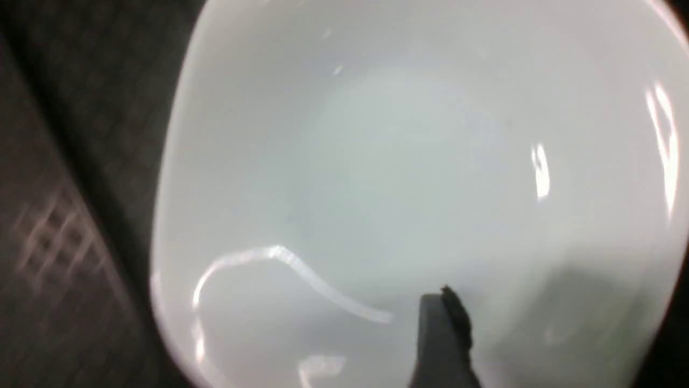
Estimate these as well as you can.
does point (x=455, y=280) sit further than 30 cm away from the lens No.
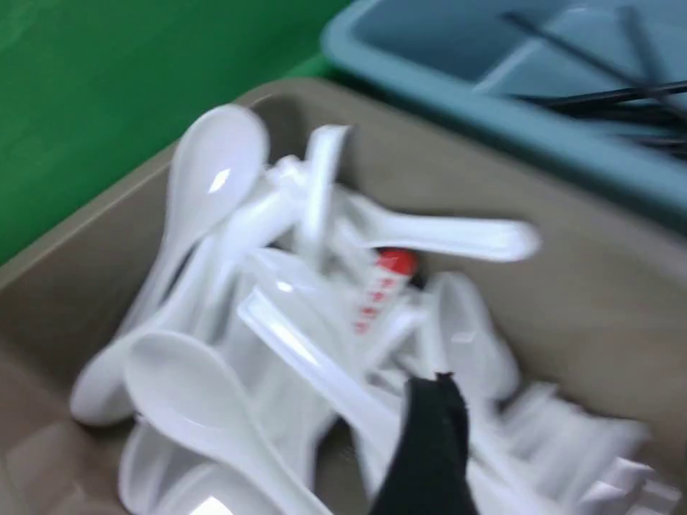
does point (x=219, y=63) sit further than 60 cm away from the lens No.
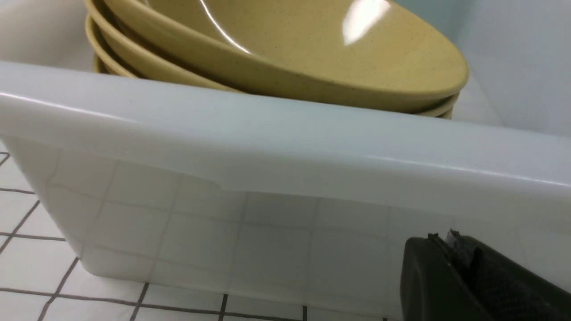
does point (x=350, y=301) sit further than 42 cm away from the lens No.
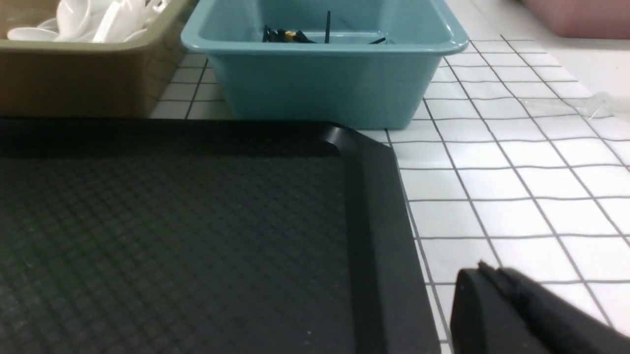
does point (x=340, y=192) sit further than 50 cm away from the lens No.
